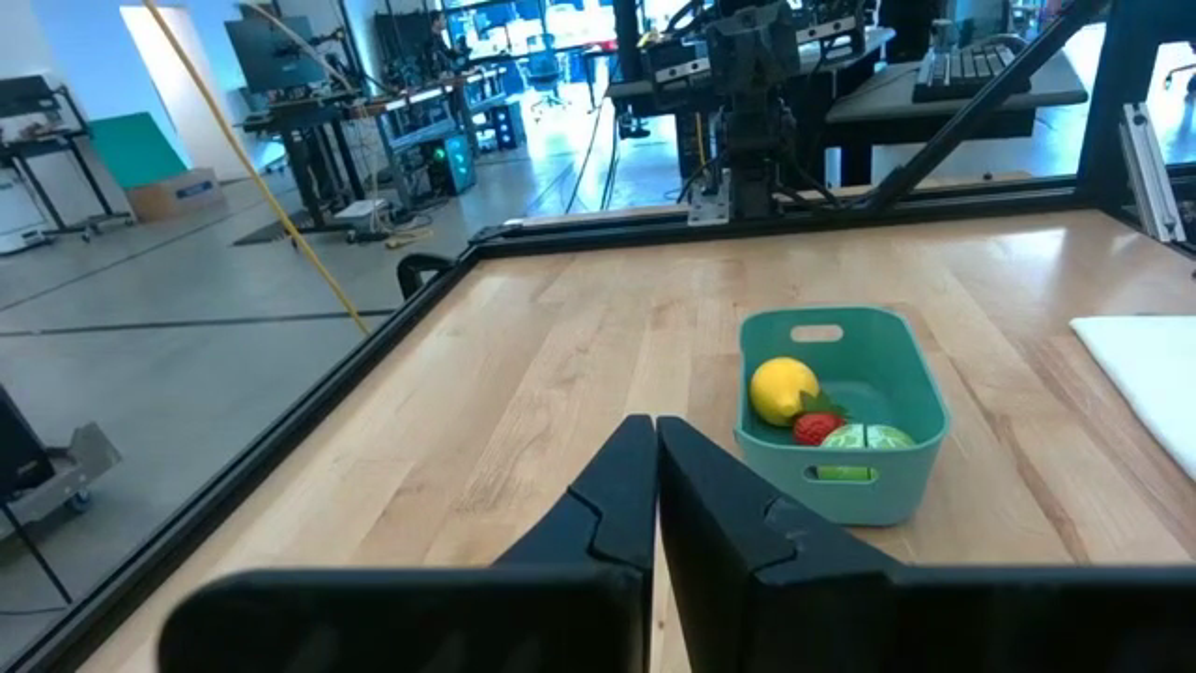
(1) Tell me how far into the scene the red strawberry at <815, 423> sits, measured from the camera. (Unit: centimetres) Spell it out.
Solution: Thirty-four centimetres
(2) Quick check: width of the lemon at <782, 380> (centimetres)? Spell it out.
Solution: Four centimetres
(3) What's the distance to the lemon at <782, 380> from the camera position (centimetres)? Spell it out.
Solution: Thirty-seven centimetres
